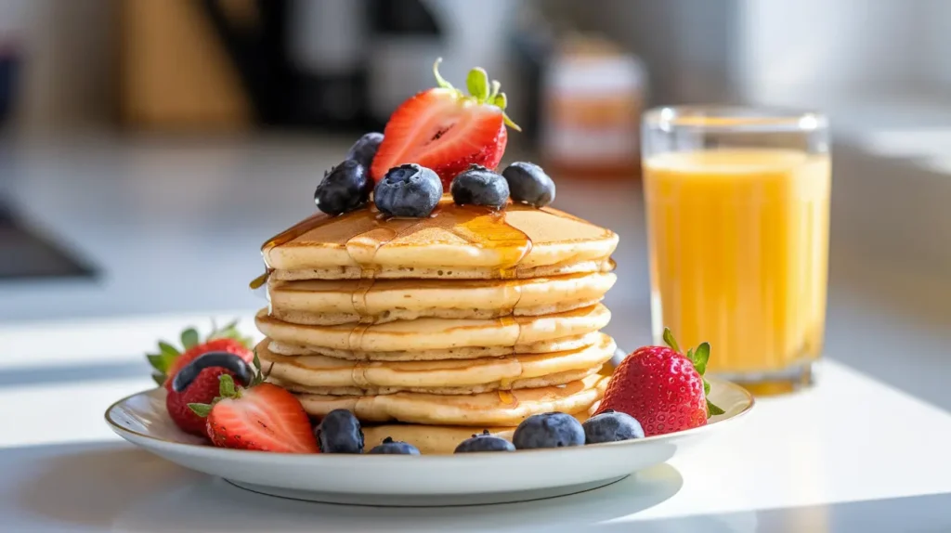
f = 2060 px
How long would a straight line from the pancake at <434, 370> to the top pancake at <441, 245> be in cm? Number only.
3.8
I'd like to know which is nearer the camera: the strawberry half at <446, 129> or the white ceramic plate.
white ceramic plate
How big is the depth gap between the glass of orange juice at <739, 238> and the pancake at <434, 370> in cm? Number only.
17.4
What is the depth value of the spot at pixel <437, 217> in cm? Number only.
64.9
